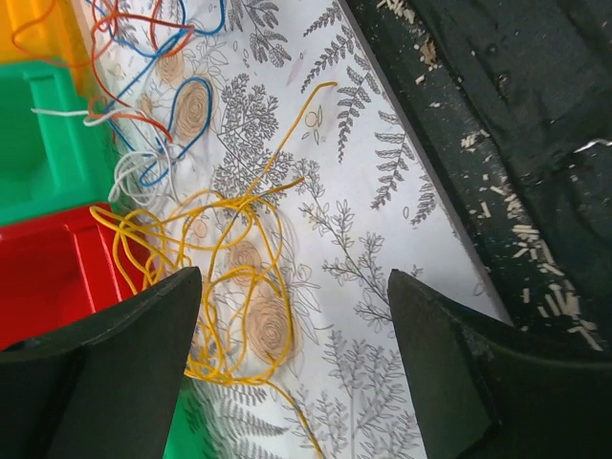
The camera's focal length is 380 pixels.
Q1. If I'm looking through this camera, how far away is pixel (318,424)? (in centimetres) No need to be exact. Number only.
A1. 20

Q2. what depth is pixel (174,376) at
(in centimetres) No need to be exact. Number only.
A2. 12

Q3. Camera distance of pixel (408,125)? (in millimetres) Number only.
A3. 168

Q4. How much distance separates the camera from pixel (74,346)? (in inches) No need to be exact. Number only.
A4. 3

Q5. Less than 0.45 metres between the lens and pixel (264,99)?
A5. Yes.

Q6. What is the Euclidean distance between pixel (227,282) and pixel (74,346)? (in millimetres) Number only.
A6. 158

